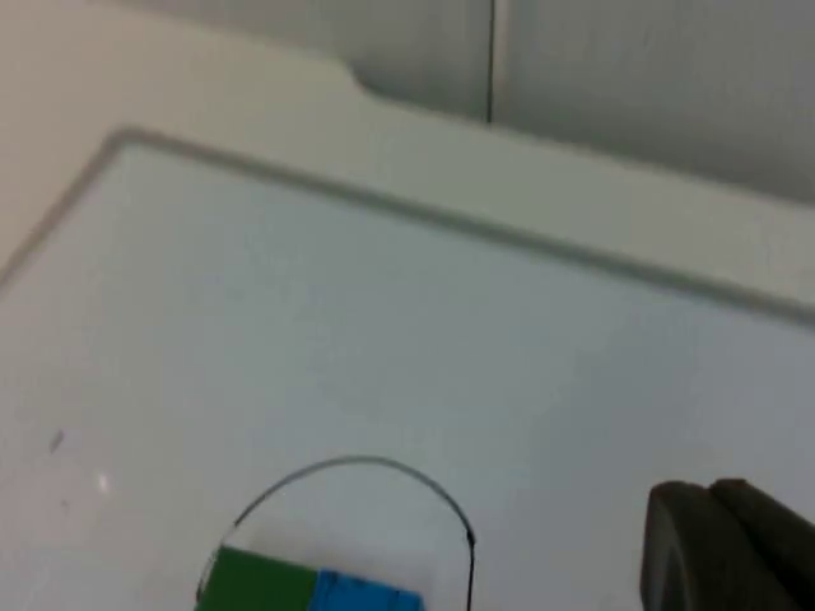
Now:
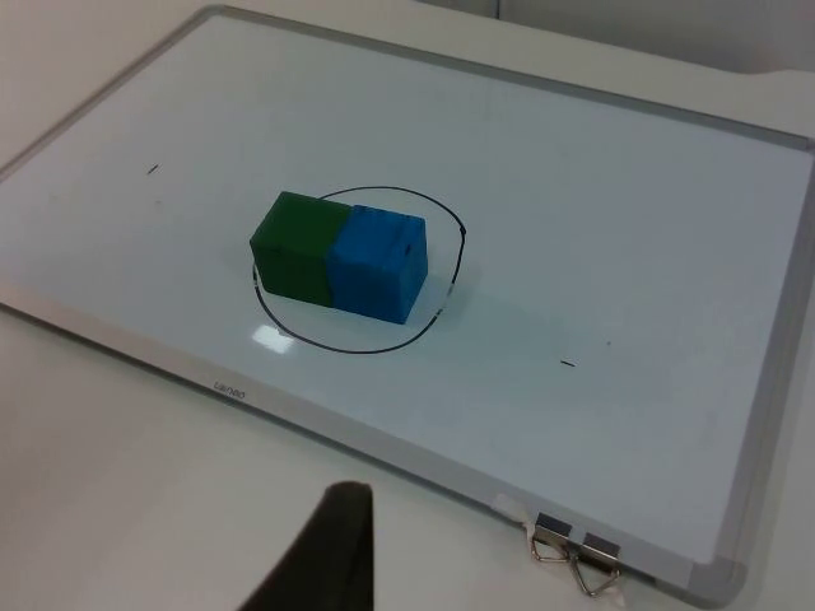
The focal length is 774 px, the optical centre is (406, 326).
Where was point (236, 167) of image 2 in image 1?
[167, 433]
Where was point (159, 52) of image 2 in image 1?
[65, 237]
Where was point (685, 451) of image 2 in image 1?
out of view
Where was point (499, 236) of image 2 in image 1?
[518, 542]
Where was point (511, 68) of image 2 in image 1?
[508, 237]
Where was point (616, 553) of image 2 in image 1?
out of view
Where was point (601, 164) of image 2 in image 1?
[639, 405]
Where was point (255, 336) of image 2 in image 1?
out of view
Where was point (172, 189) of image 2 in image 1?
[85, 477]
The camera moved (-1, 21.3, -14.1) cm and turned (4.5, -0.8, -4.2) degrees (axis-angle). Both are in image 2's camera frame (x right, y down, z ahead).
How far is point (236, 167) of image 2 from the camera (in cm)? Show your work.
Match in image 1: (167, 433)
Lens distortion: small
With the camera's turn undone = (167, 433) rotated by (-4.5, 0.8, 4.2) degrees = (166, 477)
Disparity in y = 477 - 167 = 310 px
Pixels from centre = 477 - 326 = 151 px
Depth = (focal length * move down - pixels from centre * move ahead) / disparity = (774 * 21.3 - 151 * (-14.1)) / 310 = (16486.2 - (-2129.1)) / 310 = 18615.3 / 310 = 60.0 cm
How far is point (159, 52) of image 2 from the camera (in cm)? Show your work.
Match in image 1: (65, 237)
Lens distortion: small
With the camera's turn undone = (65, 237) rotated by (-4.5, 0.8, 4.2) degrees = (85, 274)
Disparity in y = 274 - 52 = 222 px
Pixels from centre = 274 - 326 = -52 px
Depth = (focal length * move down - pixels from centre * move ahead) / disparity = (774 * 21.3 - (-52) * (-14.1)) / 222 = (16486.2 - 733.2) / 222 = 15753 / 222 = 71.0 cm
